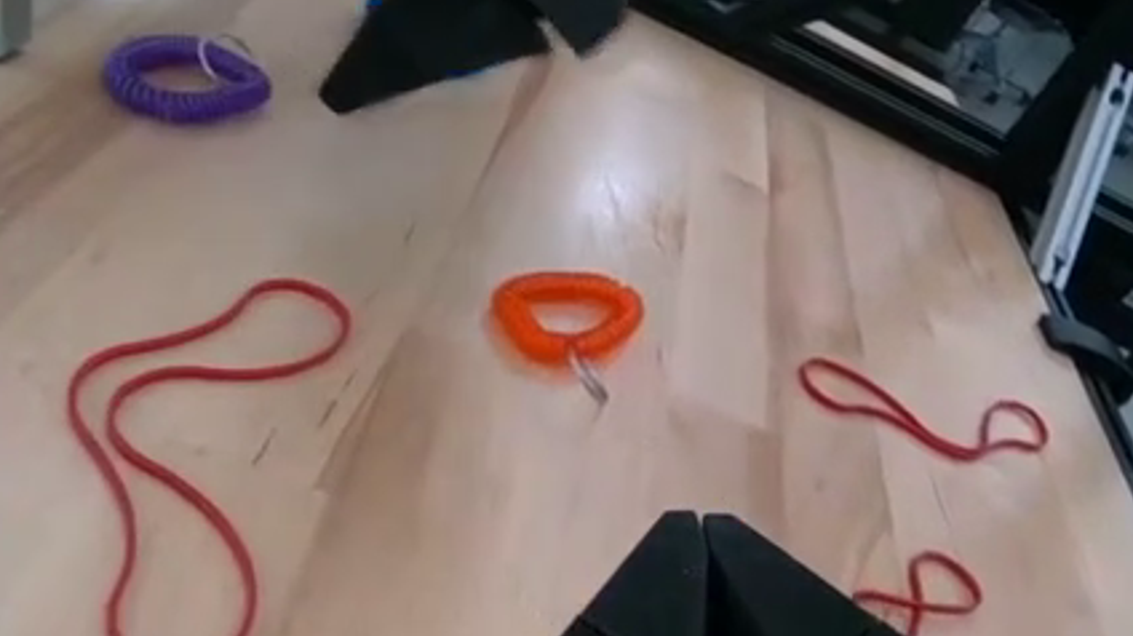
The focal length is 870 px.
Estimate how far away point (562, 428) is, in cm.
27.8
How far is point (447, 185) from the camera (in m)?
0.34
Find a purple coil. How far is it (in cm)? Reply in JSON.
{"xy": [185, 108], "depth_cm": 30.2}
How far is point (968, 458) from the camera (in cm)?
36.8
